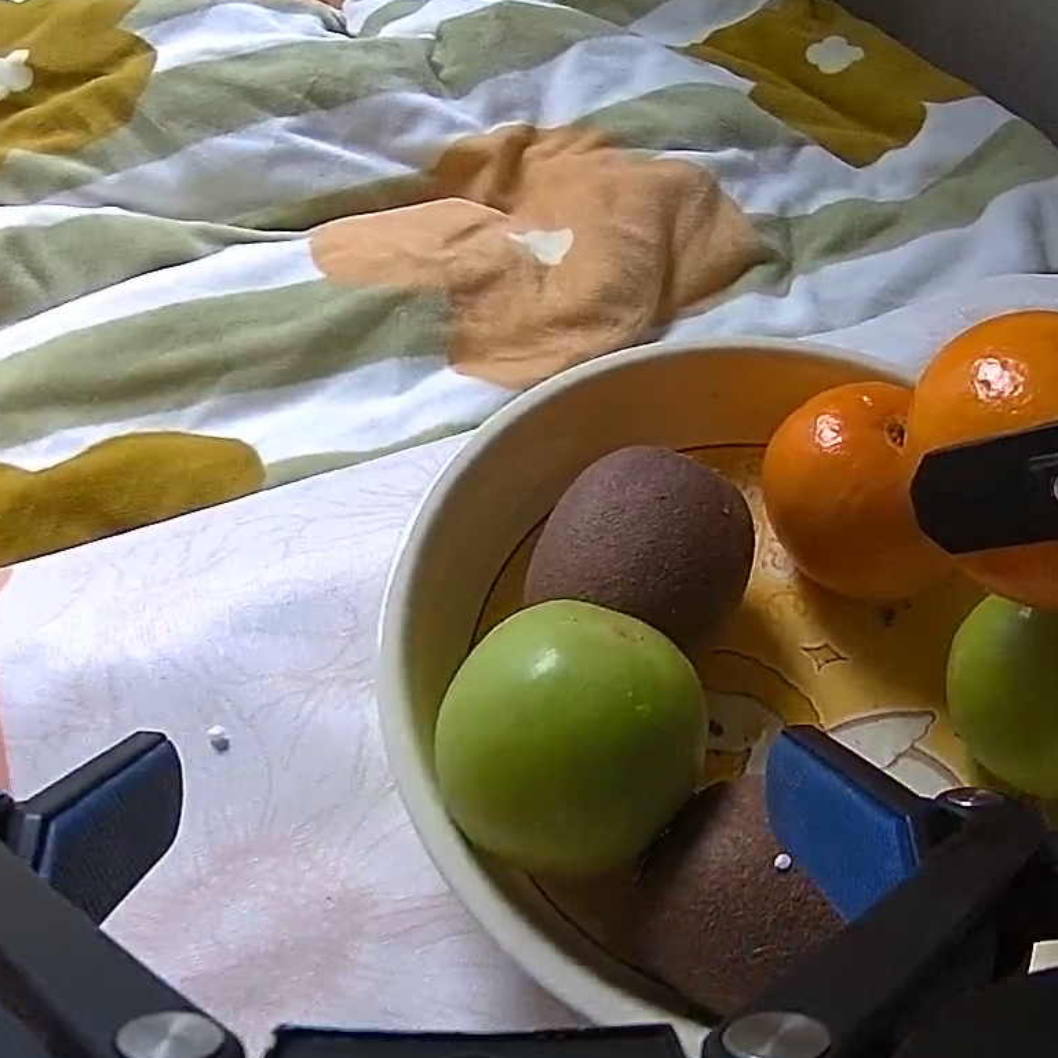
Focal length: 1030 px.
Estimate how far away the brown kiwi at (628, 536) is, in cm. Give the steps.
True size ~ 4.9 cm
Opposite edges: (552, 512), (748, 575)
Apparent size = sqrt((748 - 552)**2 + (575 - 512)**2) = 206 px
Distance from the camera = focal length * true size / apparent size = 1030 * 4.9 / 206 = 24.5 cm
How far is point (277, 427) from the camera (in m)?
0.536
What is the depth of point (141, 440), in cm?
52.9
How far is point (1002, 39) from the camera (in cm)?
89.6
